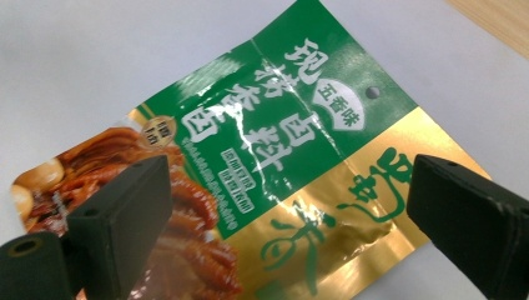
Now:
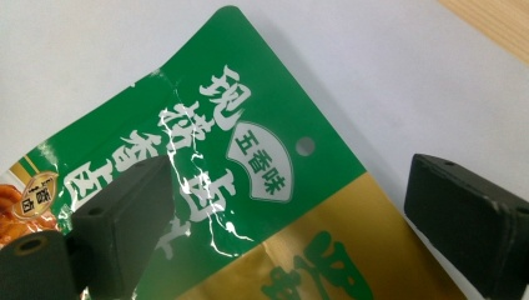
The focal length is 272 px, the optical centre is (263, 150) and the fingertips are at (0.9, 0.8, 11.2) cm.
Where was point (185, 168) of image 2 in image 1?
[280, 110]
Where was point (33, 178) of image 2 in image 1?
[149, 121]
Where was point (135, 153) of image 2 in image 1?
[240, 99]
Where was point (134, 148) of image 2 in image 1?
[238, 96]
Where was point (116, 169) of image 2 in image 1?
[225, 111]
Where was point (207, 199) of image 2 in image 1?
[301, 131]
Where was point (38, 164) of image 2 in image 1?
[154, 109]
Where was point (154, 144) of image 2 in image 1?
[254, 93]
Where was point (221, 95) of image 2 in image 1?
[303, 60]
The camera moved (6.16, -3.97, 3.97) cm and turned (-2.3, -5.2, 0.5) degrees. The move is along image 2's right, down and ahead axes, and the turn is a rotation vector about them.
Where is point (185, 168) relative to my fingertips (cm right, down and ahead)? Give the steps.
Match in image 1: (280, 110)
Lens distortion: small
With the camera's turn undone = (280, 110) rotated by (2.3, 5.2, -0.5) degrees = (305, 98)
Shift in x = 305 − 185 = 120 px
Pixels from centre = 305 − 263 = 42 px
Depth = (focal length × move right − pixels from centre × move ahead) / shift = (272 × 6.16 − 42 × 3.97) / 120 = (1675.52 − 166.74) / 120 = 1508.78 / 120 = 12.6 cm
Right of the camera = (x − centre x) × depth / focal length = (185 − 263) × 12.6 / 272 = -3.6 cm
Down from the camera = (y − centre y) × depth / focal length = (168 − 150) × 12.6 / 272 = 0.8 cm
Offset = (right, down, depth) − fingertips = (-3.6, 0.8, 12.6) − (0.9, 0.8, 11.2) = (-4.5, 0.0, 1.4) cm
Between the fingers? maybe
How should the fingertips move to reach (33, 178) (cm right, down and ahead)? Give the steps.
Match in image 1: (149, 121)
Lens distortion: small
With the camera's turn undone = (149, 121) rotated by (2.3, 5.2, -0.5) degrees = (176, 112)
Shift in x = 176 − 33 = 143 px
Pixels from centre = 176 − 263 = -87 px
Depth = (focal length × move right − pixels from centre × move ahead) / shift = (272 × 6.16 − (-87) × 3.97) / 143 = (1675.52 − (-345.39)) / 143 = 2020.91 / 143 = 14.1 cm
Right of the camera ≈ -12.1 cm
Down from the camera ≈ 1.4 cm
Offset = (right, down, depth) − fingertips = (-12.1, 1.4, 14.1) − (0.9, 0.8, 11.2) = (-13.0, 0.6, 2.9) cm
Between the fingers? no
